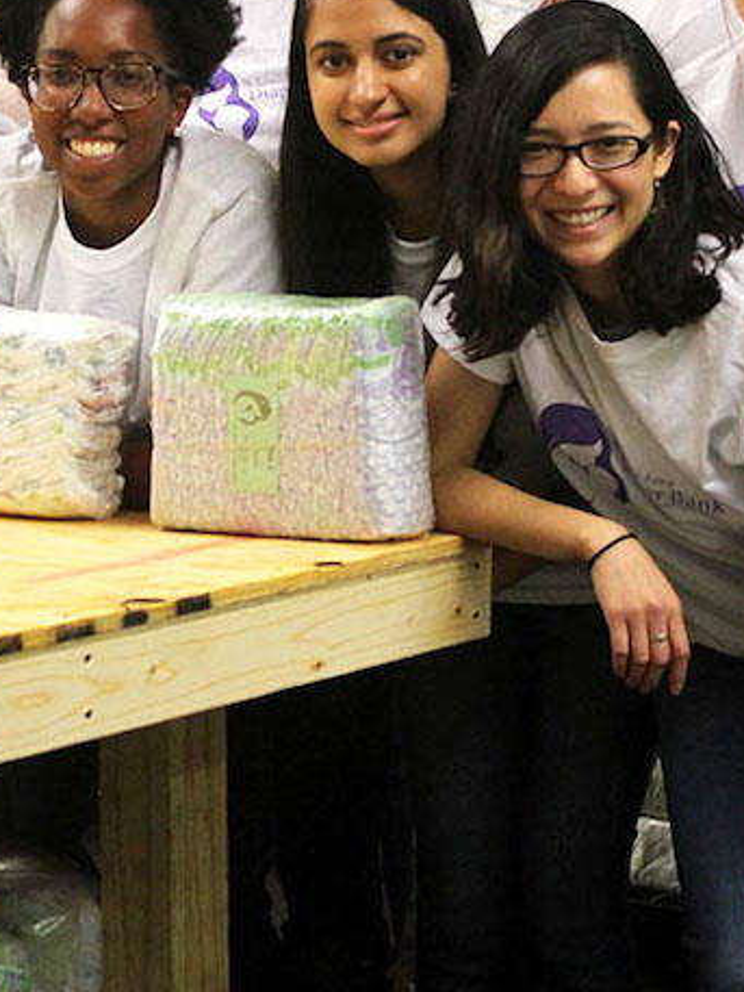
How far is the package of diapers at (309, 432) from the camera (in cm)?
246.1
